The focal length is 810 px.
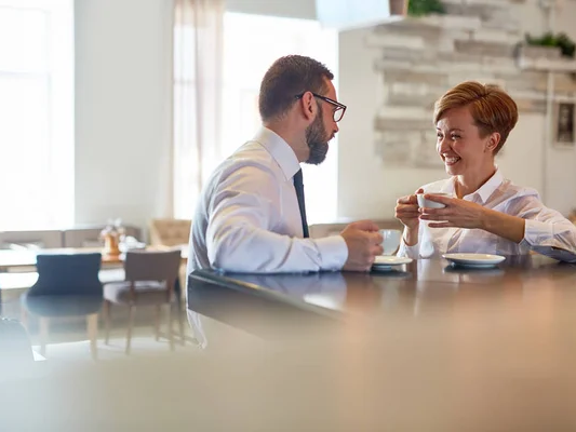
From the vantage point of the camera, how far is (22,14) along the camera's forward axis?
7274mm

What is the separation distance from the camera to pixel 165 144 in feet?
24.6

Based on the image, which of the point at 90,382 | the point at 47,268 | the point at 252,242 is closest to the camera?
the point at 90,382

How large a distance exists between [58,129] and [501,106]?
5.50m

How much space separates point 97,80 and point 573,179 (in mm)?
5543

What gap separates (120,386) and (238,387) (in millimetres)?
84

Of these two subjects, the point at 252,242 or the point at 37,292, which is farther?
the point at 37,292

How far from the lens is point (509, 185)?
266cm

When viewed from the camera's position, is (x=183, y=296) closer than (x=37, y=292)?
No

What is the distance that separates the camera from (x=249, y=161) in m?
1.99

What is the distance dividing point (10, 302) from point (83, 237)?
0.87 meters

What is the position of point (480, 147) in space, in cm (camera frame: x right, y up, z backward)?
(62, 22, -265)

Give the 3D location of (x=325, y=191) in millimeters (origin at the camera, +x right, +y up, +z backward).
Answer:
(394, 253, -8474)

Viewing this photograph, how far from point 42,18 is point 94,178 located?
1534 millimetres

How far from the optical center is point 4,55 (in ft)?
23.8

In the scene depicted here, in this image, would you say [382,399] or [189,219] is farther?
[189,219]

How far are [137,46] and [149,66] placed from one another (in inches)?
7.9

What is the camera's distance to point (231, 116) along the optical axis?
27.0 ft

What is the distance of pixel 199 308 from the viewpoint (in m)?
1.58

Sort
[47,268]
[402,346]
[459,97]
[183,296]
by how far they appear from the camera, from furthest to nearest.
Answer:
[183,296]
[47,268]
[459,97]
[402,346]

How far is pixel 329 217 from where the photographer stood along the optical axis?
839 centimetres

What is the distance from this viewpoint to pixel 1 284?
6451 millimetres

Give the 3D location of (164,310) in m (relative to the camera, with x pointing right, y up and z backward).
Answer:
(-1.10, -0.85, -7.28)
